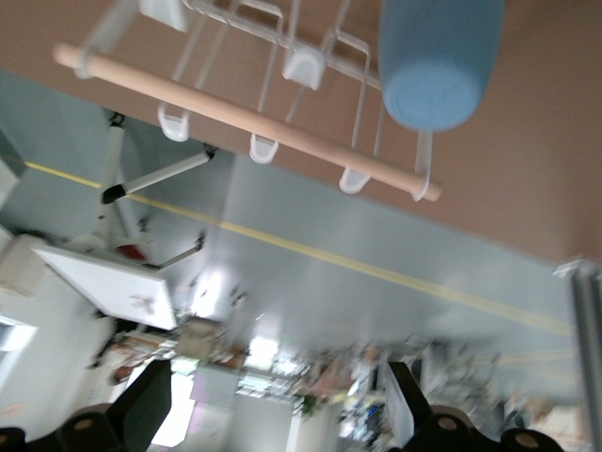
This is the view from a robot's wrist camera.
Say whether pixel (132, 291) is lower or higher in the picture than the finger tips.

higher

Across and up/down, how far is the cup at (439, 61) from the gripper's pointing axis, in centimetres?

8.1 centimetres to the right / 14.7 centimetres up

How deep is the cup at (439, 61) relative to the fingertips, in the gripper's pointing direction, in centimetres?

around 3.6 centimetres

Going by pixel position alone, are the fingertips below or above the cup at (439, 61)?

below

